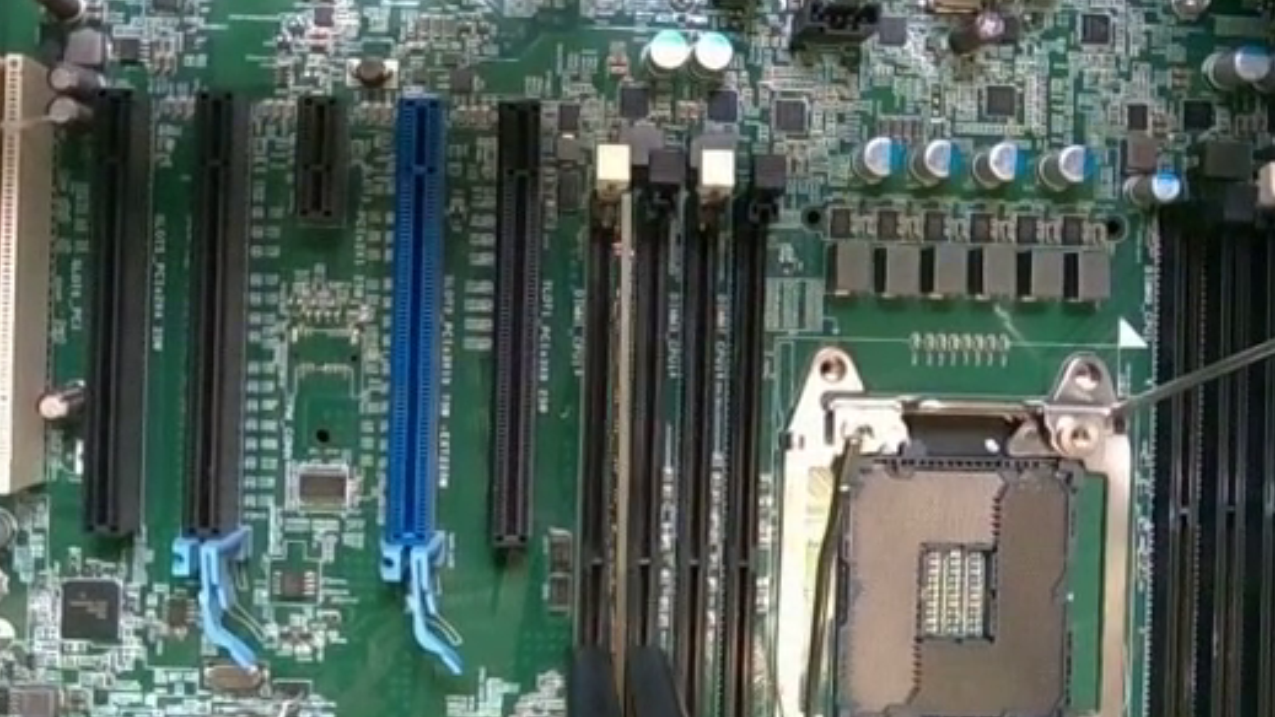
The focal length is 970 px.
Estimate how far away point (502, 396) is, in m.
0.196
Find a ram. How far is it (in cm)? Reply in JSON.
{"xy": [622, 450], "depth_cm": 20.0}
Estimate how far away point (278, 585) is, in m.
0.203
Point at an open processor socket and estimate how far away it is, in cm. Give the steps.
Location: (966, 575)
Edges: (779, 568), (1128, 578)
Size in pixels = √((1128 - 779)² + (578 - 568)²) = 349 px
Actual size ≈ 7.7 cm
Depth = focal length · actual size / size in pixels = 970 · 7.7 / 349 = 21.4 cm
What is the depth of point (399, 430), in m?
0.195
